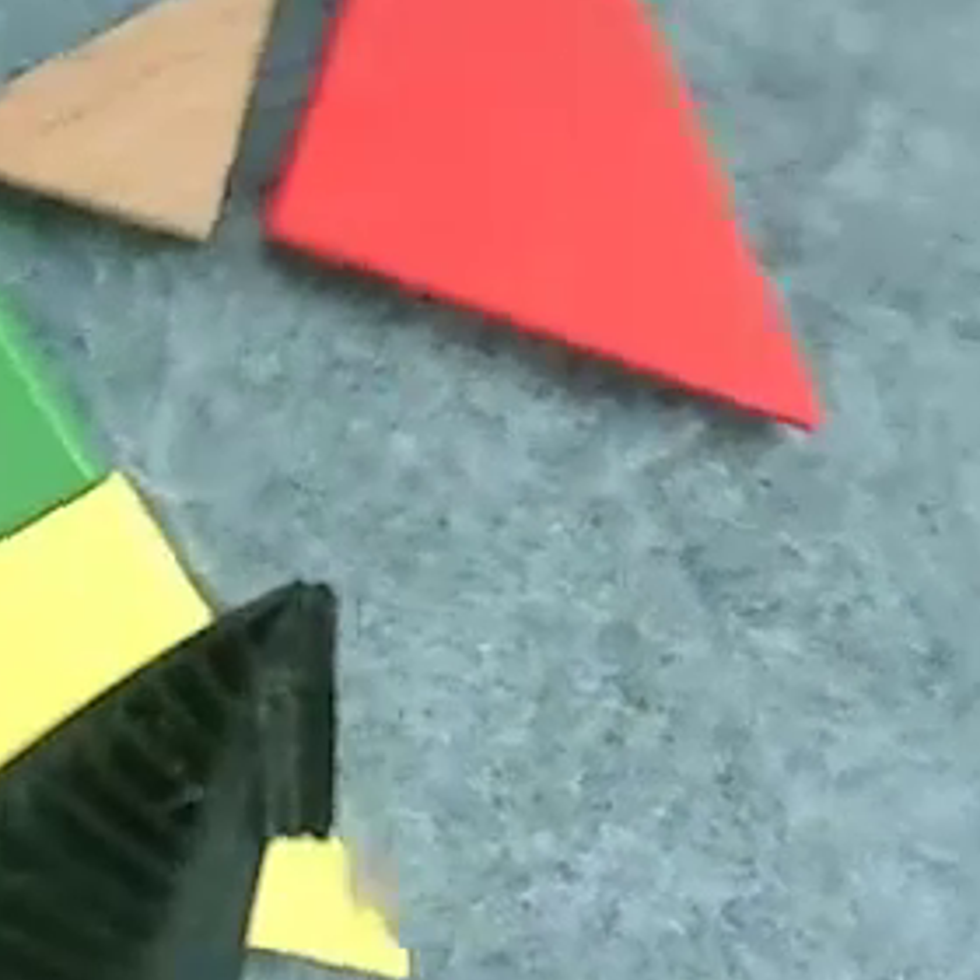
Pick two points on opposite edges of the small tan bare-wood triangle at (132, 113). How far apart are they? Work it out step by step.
Real size ≈ 2.4 cm
Endpoints: (94, 41), (200, 239)
Size in the image = √((200 - 94)² + (239 - 41)²) = 225 px
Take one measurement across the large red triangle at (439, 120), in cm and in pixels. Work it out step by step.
Real size ≈ 4.7 cm
Endpoints: (271, 197), (653, 24)
Size in the image = √((653 - 271)² + (197 - 24)²) = 419 px
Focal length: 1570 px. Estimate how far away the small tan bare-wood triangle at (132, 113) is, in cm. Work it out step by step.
Depth = focal length × real size / size in the image = 1570 × 2.4 / 225 = 16.7 cm
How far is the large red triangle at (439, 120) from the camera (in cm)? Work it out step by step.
Depth = focal length × real size / size in the image = 1570 × 4.7 / 419 = 17.6 cm
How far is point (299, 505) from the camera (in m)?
0.18
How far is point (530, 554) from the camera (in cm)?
19.0
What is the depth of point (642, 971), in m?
0.20
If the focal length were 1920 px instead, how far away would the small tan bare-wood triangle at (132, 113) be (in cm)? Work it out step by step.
Depth = focal length × real size / size in the image = 1920 × 2.4 / 225 = 20.5 cm
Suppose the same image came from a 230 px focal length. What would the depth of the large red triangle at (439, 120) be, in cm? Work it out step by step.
Depth = focal length × real size / size in the image = 230 × 4.7 / 419 = 2.6 cm
